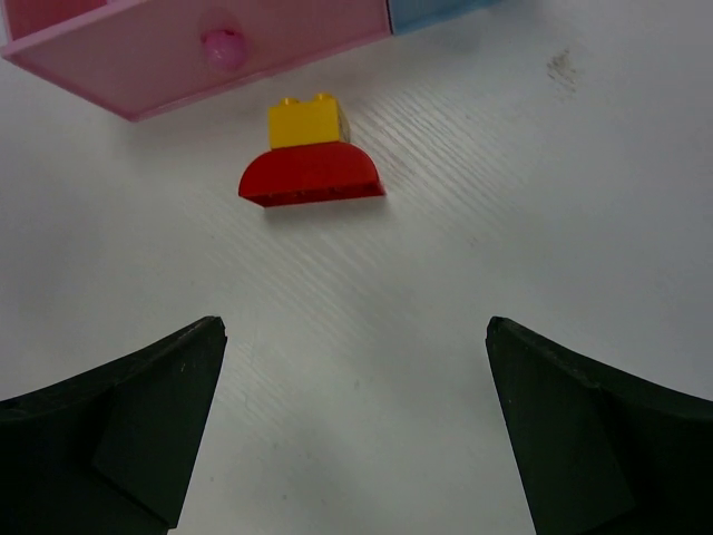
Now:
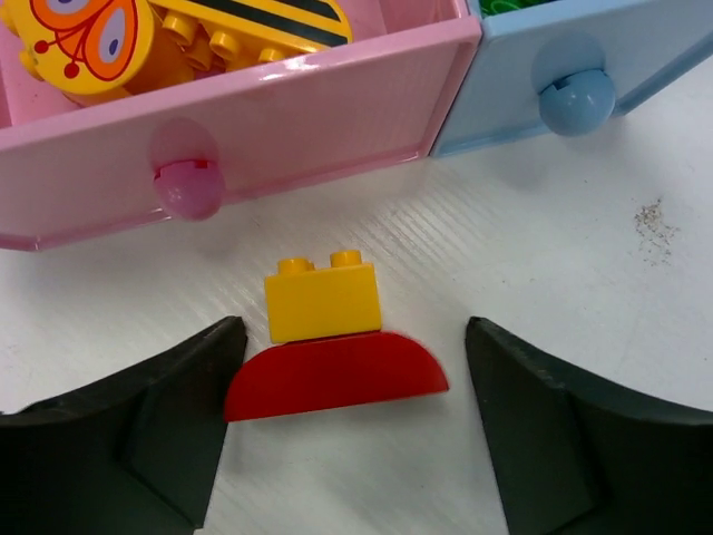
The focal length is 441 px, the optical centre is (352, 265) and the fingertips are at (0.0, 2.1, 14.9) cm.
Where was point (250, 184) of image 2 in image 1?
[269, 62]
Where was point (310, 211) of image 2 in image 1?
[311, 80]
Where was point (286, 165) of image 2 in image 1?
[289, 41]
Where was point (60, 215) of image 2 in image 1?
[149, 84]
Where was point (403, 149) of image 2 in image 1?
[371, 27]
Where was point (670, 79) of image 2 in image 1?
out of view
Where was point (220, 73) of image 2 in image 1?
out of view
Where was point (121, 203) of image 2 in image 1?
[185, 74]
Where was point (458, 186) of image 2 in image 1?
[414, 54]
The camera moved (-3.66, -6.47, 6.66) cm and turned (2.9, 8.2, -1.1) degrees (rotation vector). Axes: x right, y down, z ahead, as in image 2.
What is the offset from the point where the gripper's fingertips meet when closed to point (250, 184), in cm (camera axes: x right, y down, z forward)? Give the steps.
In image 1: (269, 62)
Lens distortion: small
With the camera's turn undone = (269, 62) rotated by (-2.9, -8.2, 1.1) degrees = (208, 79)
Shift in y = 79 - 184 = -105 px
Pixels from centre = 79 - 265 = -186 px
Depth = (focal length × move down - pixels from centre × move ahead) / shift = (441 × (-6.47) - (-186) × 6.66) / (-105) = (-2853.27 - (-1238.76)) / (-105) = -1614.51 / (-105) = 15.4 cm
Right of the camera = (x - centre x) × depth / focal length = (250 - 352) × 15.4 / 441 = -3.6 cm
Down from the camera = (y - centre y) × depth / focal length = (184 - 265) × 15.4 / 441 = -2.8 cm
From the fingertips = (right, down, depth) - fingertips = (-3.6, -2.8, 15.4) - (0.0, 2.1, 14.9) = (-3.6, -4.9, 0.5) cm
Between the fingers? no
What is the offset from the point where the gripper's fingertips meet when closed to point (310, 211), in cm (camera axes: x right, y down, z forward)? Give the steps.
In image 1: (311, 80)
Lens distortion: small
With the camera's turn undone = (311, 80) rotated by (-2.9, -8.2, 1.1) degrees = (251, 100)
Shift in y = 100 - 211 = -111 px
Pixels from centre = 100 - 265 = -165 px
Depth = (focal length × move down - pixels from centre × move ahead) / shift = (441 × (-6.47) - (-165) × 6.66) / (-111) = (-2853.27 - (-1098.9)) / (-111) = -1754.37 / (-111) = 15.8 cm
Right of the camera = (x - centre x) × depth / focal length = (310 - 352) × 15.8 / 441 = -1.5 cm
Down from the camera = (y - centre y) × depth / focal length = (211 - 265) × 15.8 / 441 = -1.9 cm
From the fingertips = (right, down, depth) - fingertips = (-1.5, -1.9, 15.8) - (0.0, 2.1, 14.9) = (-1.5, -4.0, 0.9) cm
Between the fingers? no
